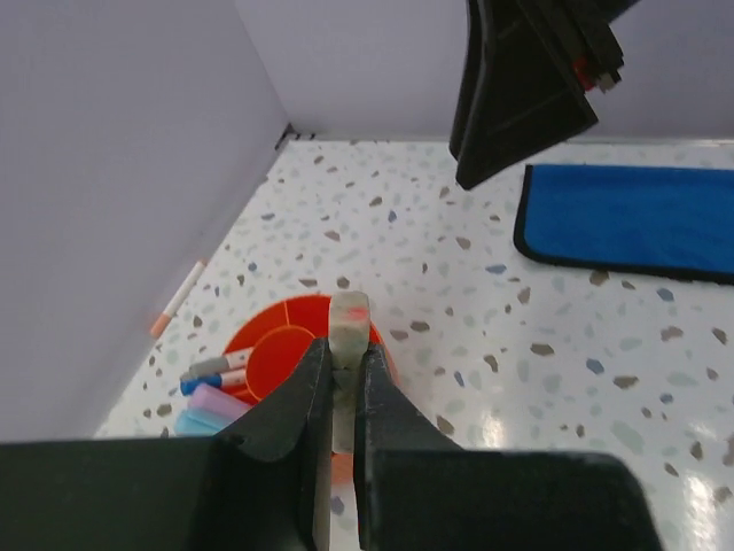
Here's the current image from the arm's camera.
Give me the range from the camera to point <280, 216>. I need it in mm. Point <280, 216> sits about 626 mm away.
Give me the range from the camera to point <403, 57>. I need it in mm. Point <403, 57> sits about 614 mm away.
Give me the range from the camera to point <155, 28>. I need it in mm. Point <155, 28> sits about 534 mm away.
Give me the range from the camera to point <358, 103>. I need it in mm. Point <358, 103> sits about 704 mm away.
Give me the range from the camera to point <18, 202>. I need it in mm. Point <18, 202> sits about 427 mm away.
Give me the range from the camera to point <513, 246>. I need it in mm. Point <513, 246> sits about 489 mm away.
